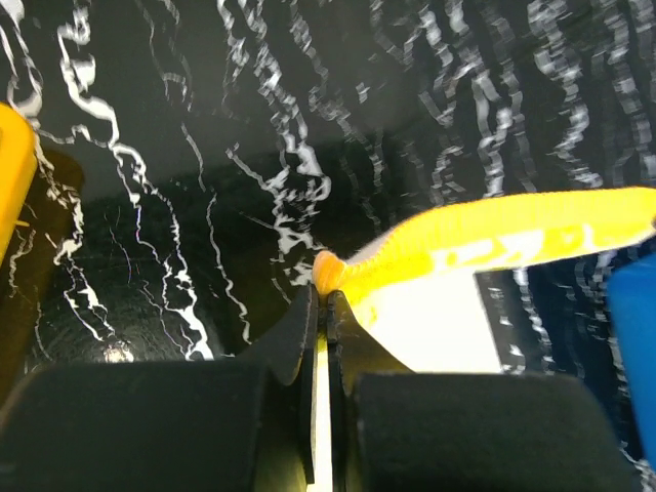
nearest to cam (the spot at (497, 182)|the spot at (181, 93))	The spot at (181, 93).
nearest to cam (the spot at (201, 84)|the spot at (611, 46))	The spot at (201, 84).
nearest to cam (the spot at (534, 104)|the spot at (1, 126))	The spot at (1, 126).
camera range to the spot at (576, 167)	44 centimeters.
